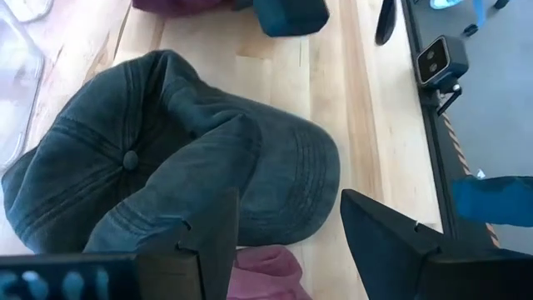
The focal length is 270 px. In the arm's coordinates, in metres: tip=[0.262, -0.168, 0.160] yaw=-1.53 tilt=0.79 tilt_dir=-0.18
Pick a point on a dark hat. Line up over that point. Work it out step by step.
Dark hat: at (156, 141)
Where the gripper would land: (251, 234)
Offset right in the image ~ -0.084 m
Offset up in the image ~ 0.075 m
Image right, in the arm's axes = (cos(yaw), sin(yaw)) = (cos(-1.53), sin(-1.53)) = (0.041, -0.999)
Image up, in the arm's axes = (-sin(yaw), cos(yaw)) = (0.999, 0.041)
Move = offset right * image right + offset up * image up = -0.084 * (0.041, -0.999) + 0.075 * (0.999, 0.041) = (0.071, 0.087) m
Goal = tip + move = (0.262, -0.168) + (0.071, 0.087) = (0.333, -0.081) m
Distance to move = sqrt(0.071**2 + 0.087**2) = 0.112 m
Already lined up (within 0.02 m)? 0.112 >= 0.02, so no
